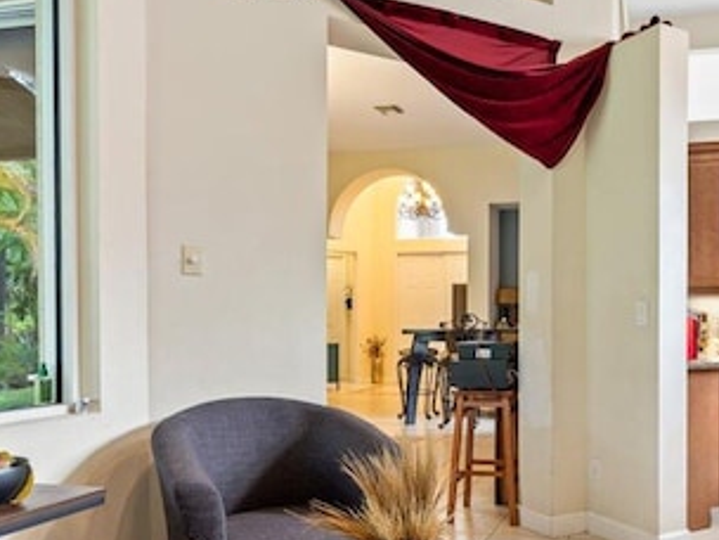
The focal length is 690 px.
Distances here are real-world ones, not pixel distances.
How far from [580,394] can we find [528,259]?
0.80 metres

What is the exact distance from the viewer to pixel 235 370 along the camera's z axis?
3038 mm

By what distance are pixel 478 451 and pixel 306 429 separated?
297cm

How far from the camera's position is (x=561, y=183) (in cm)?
363

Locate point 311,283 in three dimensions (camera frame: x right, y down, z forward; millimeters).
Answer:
(-187, 66, 3180)

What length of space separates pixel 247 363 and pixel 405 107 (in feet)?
14.4

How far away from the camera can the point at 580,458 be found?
3.50 m

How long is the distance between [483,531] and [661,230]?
185cm

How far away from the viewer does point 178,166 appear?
299 centimetres

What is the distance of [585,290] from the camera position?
355cm

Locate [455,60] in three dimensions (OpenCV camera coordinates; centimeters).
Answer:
(48, -100, 336)

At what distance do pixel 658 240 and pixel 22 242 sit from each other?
8.55 ft

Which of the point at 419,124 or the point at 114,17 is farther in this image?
the point at 419,124

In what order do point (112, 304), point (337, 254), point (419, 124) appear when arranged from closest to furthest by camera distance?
point (112, 304) < point (419, 124) < point (337, 254)

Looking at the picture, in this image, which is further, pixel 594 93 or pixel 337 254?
pixel 337 254

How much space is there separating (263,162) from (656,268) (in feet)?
6.09

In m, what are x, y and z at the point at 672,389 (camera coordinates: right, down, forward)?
(1.53, 0.58, 3.08)

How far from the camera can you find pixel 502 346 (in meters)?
3.94

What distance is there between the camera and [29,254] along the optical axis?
9.10 ft

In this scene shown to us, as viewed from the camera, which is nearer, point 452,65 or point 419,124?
point 452,65

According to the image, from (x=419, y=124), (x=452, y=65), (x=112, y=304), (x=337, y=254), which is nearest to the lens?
(x=112, y=304)

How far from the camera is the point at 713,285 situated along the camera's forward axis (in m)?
4.81

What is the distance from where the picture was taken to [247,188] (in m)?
3.09
